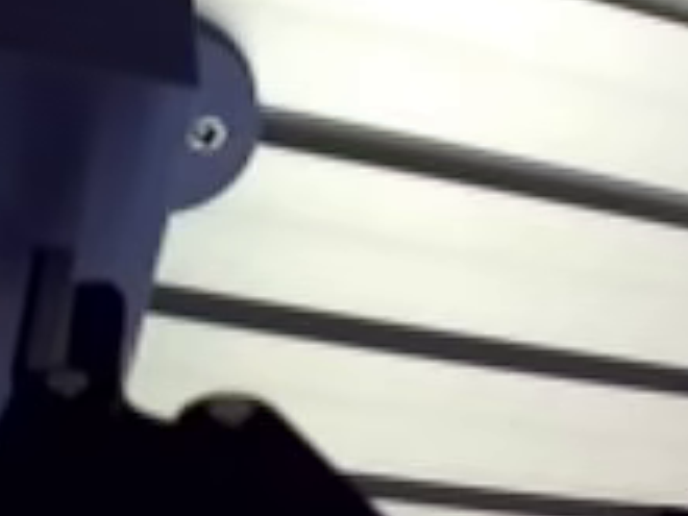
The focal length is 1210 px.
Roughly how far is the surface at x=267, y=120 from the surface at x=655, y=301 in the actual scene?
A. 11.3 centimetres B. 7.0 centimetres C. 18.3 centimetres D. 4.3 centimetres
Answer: A. 11.3 centimetres
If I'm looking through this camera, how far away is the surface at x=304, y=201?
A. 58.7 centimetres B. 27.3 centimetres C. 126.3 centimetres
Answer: B. 27.3 centimetres
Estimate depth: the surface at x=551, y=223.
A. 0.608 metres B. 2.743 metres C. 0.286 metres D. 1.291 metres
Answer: C. 0.286 metres
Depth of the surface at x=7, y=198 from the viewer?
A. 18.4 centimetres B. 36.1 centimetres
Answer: A. 18.4 centimetres
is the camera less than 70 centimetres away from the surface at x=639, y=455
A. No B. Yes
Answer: B. Yes
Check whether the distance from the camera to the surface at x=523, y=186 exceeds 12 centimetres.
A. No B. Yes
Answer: B. Yes
